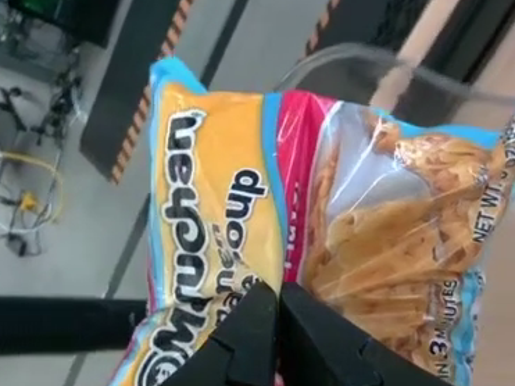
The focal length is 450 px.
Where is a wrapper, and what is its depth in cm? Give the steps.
Position in the image: (335, 199)
Edge pixels: (150, 225), (483, 250)
Apparent size = √((483 - 150)² + (250 - 225)²) = 334 px
True size ≈ 8.8 cm
Depth = focal length · true size / apparent size = 450 · 8.8 / 334 = 11.9 cm
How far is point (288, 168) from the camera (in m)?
0.117
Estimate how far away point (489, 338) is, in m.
0.203
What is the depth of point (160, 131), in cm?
12.4
